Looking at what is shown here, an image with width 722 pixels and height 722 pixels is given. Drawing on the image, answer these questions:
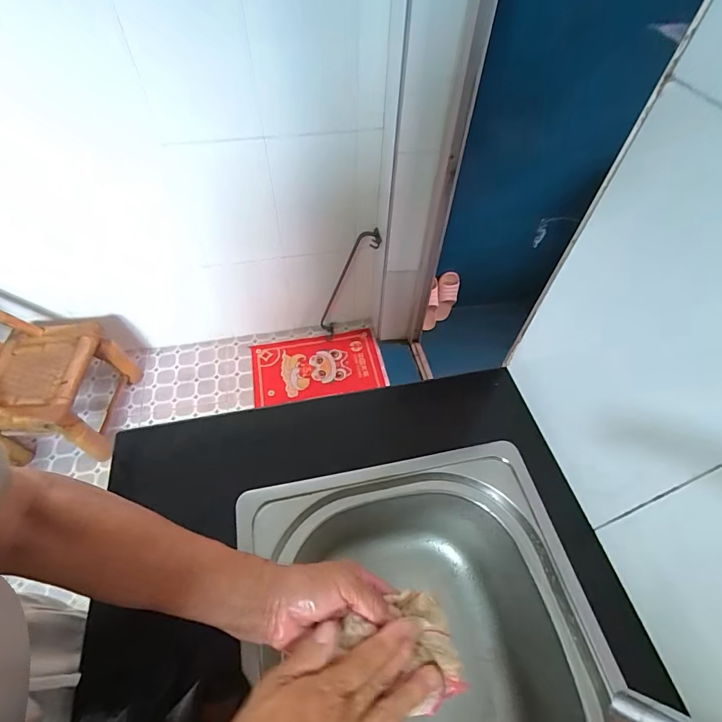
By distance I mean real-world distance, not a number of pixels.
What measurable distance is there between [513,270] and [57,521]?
1.861 meters

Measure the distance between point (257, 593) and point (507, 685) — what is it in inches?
17.00

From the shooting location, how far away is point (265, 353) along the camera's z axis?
5.081 ft

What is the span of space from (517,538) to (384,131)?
942mm

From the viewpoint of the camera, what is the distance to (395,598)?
36.3 centimetres

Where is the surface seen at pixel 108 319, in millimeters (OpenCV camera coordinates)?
(-875, -143, 1395)

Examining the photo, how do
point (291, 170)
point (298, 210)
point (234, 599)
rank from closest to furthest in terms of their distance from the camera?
point (234, 599) → point (291, 170) → point (298, 210)

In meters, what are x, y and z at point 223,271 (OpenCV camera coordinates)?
(-0.455, -0.295, 1.323)

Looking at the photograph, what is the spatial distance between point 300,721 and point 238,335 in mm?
1401

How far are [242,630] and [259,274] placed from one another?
3.891ft

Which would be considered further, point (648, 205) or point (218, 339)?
point (218, 339)

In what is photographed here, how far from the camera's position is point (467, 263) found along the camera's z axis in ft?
6.272

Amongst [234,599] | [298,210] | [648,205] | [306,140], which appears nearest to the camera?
[234,599]

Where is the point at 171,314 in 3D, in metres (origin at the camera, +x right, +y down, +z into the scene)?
(-0.674, -0.166, 1.432)

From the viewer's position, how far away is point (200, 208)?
3.812ft

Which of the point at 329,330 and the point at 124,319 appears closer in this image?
the point at 124,319

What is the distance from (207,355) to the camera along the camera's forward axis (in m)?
1.521

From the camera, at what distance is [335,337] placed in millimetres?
1641

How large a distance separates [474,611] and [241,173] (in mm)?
1086

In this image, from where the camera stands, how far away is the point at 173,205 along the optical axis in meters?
1.173

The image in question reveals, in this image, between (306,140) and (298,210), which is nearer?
(306,140)

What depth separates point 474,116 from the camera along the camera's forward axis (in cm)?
148.0

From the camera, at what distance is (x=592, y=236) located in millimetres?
464
